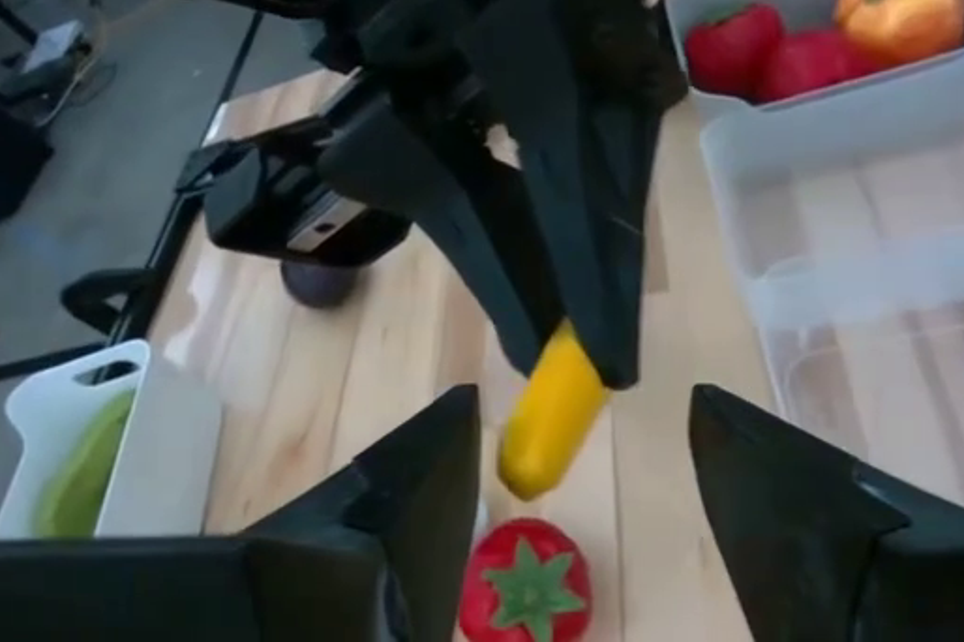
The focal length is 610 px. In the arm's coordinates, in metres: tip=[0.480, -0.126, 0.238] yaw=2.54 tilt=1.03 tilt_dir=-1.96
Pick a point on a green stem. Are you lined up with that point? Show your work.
Green stem: pixel (527, 582)
Going straight down, the gripper lands at: (585, 416)
Error right in the picture ≈ -0.072 m
Error up in the picture ≈ 0.016 m (as if seen from straight overhead; perspective puts the point's pixel below the landing spot)
Picture right, in the arm's axes = (cos(yaw), sin(yaw)) = (cos(2.54), sin(2.54)) = (-0.824, 0.566)
Picture up, in the arm's axes = (-sin(yaw), cos(yaw)) = (-0.566, -0.824)
Move = error right · picture right + error up · picture up = -0.072 · (-0.824, 0.566) + 0.016 · (-0.566, -0.824) = (0.050, -0.054) m
Goal = tip + move = (0.480, -0.126) + (0.050, -0.054) = (0.530, -0.180) m
Distance to move = √(0.050² + (-0.054)²) = 0.074 m
Lined up (within 0.02 m)? 0.074 ≥ 0.02, so no
